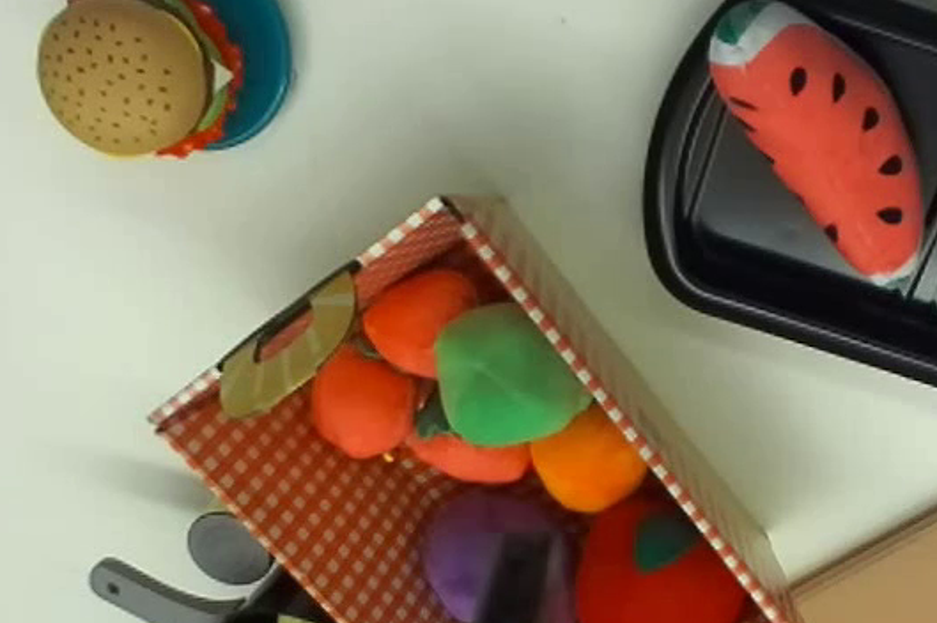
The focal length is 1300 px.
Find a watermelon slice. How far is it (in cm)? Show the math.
Pixel: (799, 89)
Edges: (776, 174), (886, 87)
Apparent size = sqrt((886 - 776)**2 + (174 - 87)**2) = 140 px
Actual size ~ 5.5 cm
Distance = focal length * actual size / apparent size = 1300 * 5.5 / 140 = 51.1 cm
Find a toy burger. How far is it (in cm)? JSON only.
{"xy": [162, 66], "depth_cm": 52.9}
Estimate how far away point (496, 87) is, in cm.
57.3
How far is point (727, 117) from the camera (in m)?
0.56
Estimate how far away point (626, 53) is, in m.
0.56
